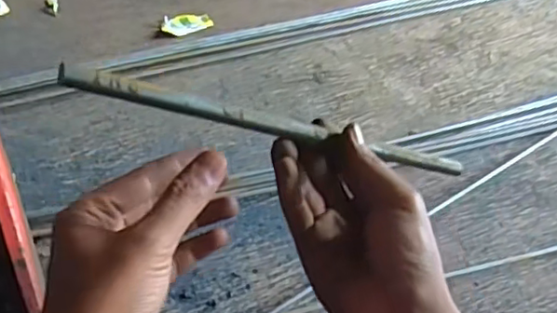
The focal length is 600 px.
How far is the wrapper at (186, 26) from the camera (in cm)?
173.7
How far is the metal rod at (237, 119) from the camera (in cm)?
35.8
